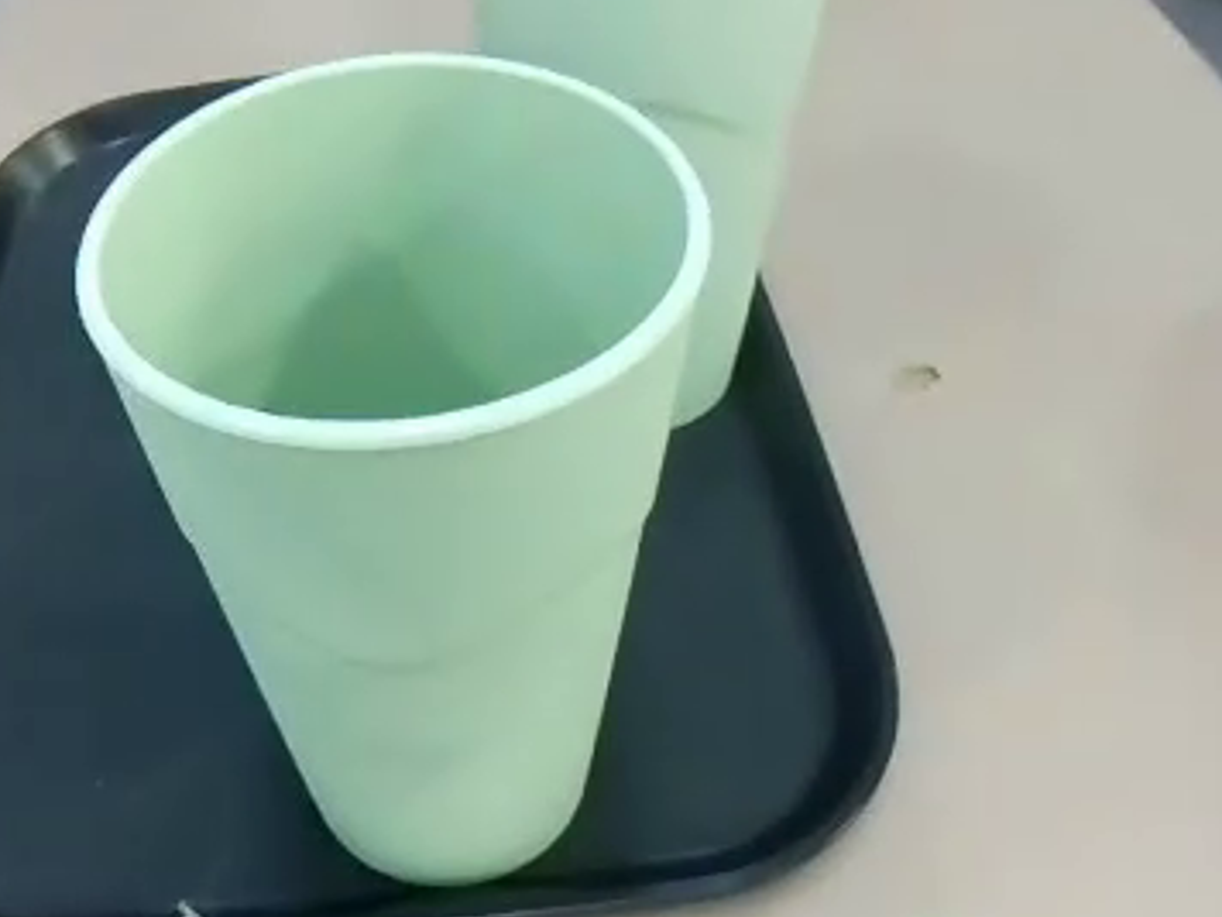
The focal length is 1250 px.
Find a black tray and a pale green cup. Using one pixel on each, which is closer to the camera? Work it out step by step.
Black tray: pixel (60, 767), depth ≈ 29.0 cm
Pale green cup: pixel (386, 290), depth ≈ 21.9 cm
Depths: 21.9 < 29.0
Closer: pale green cup
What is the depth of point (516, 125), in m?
0.19
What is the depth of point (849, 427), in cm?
35.6
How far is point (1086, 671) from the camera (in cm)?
30.8
